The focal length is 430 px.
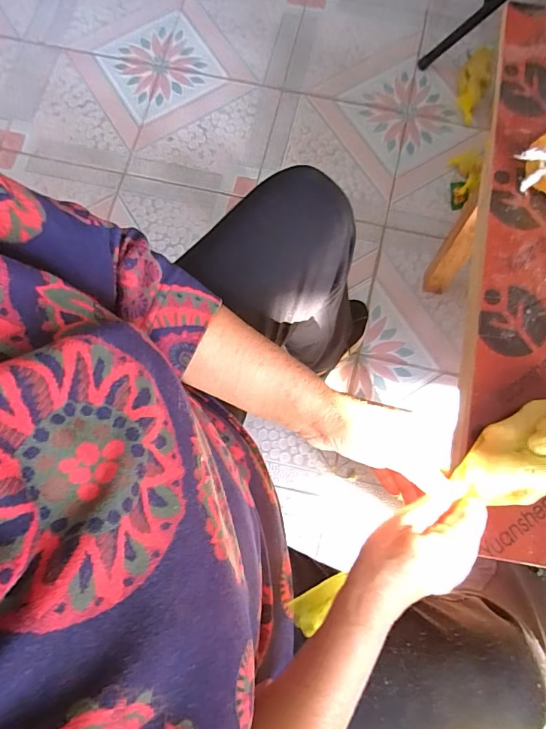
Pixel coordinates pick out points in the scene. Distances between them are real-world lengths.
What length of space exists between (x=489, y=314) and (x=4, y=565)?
0.420 meters

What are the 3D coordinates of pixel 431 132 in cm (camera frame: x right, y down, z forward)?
(39.9, -57.0, 111.6)

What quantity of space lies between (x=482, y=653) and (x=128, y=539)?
0.356 meters

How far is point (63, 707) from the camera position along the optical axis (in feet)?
0.455

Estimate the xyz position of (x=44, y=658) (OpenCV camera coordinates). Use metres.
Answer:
(-0.080, 0.104, 0.143)

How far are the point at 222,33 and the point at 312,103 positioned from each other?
30.0 centimetres

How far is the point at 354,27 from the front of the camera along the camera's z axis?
119.8 centimetres

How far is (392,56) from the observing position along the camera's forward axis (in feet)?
3.773

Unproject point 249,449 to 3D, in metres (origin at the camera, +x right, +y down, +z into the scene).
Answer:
(-0.022, 0.083, 0.401)

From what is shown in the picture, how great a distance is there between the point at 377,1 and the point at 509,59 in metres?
0.916

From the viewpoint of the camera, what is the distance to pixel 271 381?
1.063ft

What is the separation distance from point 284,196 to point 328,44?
3.138ft

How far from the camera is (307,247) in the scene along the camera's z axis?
478mm

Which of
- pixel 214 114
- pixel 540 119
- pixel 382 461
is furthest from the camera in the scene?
pixel 214 114

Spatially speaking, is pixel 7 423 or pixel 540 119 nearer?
pixel 7 423

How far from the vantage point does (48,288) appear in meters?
0.215

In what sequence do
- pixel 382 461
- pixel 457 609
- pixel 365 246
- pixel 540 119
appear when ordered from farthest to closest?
pixel 365 246 > pixel 540 119 > pixel 457 609 > pixel 382 461

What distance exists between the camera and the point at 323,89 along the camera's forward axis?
1.140 meters

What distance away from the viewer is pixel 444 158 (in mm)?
1067

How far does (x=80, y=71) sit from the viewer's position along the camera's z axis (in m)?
1.154

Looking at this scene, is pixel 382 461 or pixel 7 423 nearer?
pixel 7 423

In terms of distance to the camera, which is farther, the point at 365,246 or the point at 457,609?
the point at 365,246

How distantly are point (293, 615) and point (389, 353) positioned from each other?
2.174 ft
